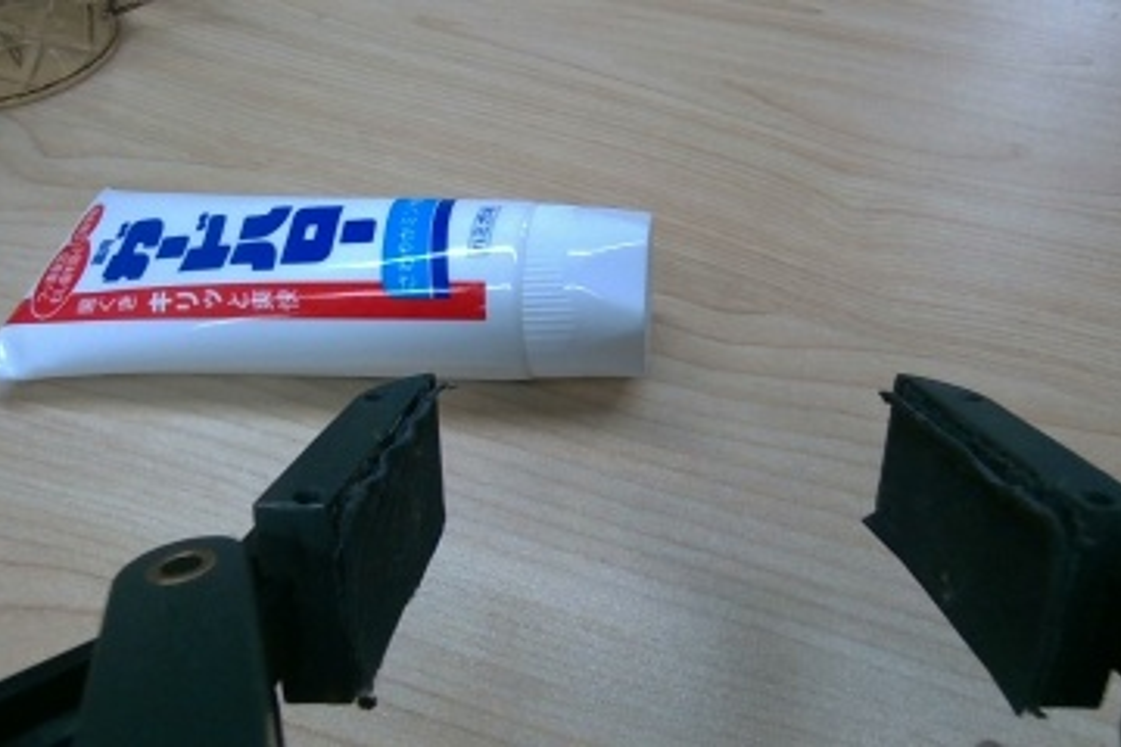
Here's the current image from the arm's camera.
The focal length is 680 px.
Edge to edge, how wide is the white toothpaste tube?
4.0 centimeters
